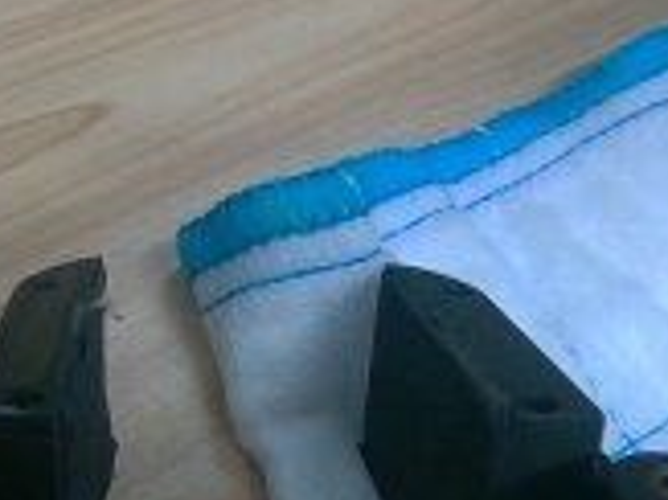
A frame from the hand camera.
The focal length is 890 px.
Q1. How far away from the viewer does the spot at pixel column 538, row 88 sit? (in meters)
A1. approximately 0.153 m

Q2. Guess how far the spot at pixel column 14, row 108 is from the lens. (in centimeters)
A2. approximately 12.6 cm

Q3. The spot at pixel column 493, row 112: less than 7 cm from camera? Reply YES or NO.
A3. NO

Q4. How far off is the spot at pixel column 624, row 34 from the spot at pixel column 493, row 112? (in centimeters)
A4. approximately 3.2 cm

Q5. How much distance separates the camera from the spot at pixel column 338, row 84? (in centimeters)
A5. approximately 14.4 cm

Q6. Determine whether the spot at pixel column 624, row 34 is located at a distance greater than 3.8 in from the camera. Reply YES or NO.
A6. YES

